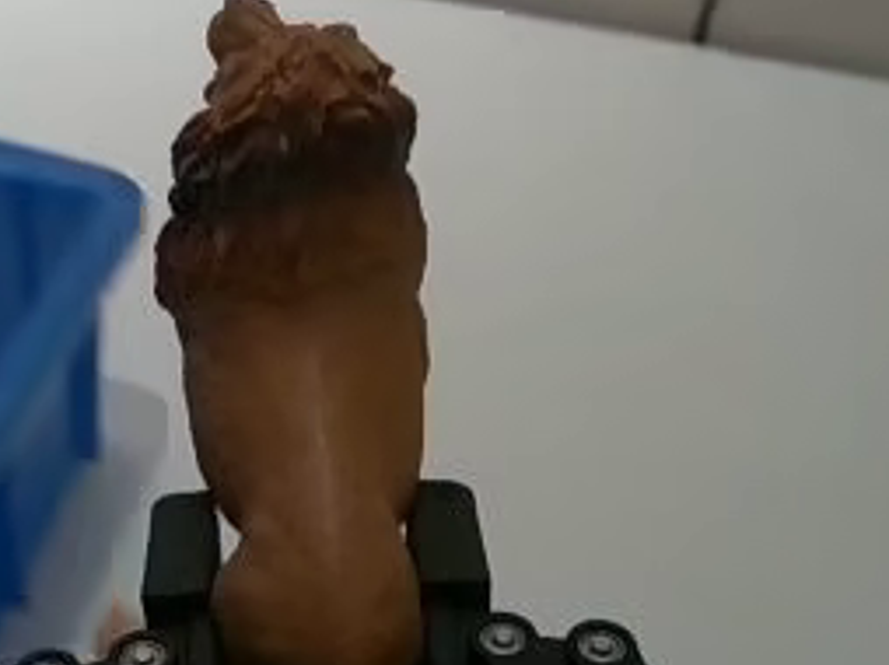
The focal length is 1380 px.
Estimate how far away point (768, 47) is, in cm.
54.1
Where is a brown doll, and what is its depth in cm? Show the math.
Location: (292, 250)
Opposite edges: (190, 402), (421, 402)
Size in pixels = 421 - 190 = 231 px
True size ≈ 2.8 cm
Distance from the camera = focal length * true size / size in pixels = 1380 * 2.8 / 231 = 16.7 cm
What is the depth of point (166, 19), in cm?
52.7
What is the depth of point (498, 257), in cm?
42.7
